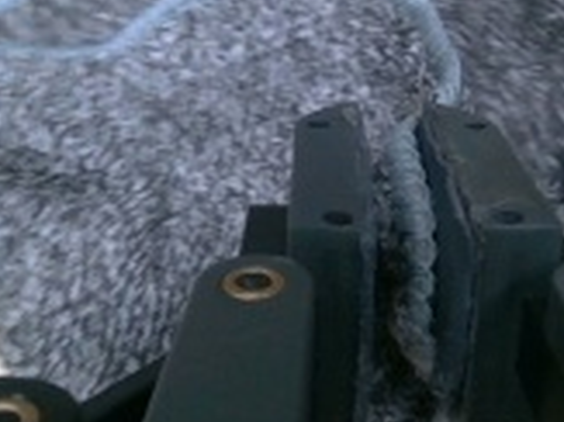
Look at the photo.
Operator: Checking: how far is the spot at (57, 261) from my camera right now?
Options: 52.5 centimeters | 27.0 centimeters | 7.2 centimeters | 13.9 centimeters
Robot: 13.9 centimeters
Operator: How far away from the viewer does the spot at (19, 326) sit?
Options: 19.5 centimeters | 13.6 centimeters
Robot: 13.6 centimeters
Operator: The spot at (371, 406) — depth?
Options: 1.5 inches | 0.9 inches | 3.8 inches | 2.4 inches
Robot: 3.8 inches
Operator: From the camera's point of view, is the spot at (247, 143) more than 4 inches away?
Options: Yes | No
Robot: Yes
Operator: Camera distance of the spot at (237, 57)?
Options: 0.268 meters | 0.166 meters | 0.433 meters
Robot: 0.166 meters
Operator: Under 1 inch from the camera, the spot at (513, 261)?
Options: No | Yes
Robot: No
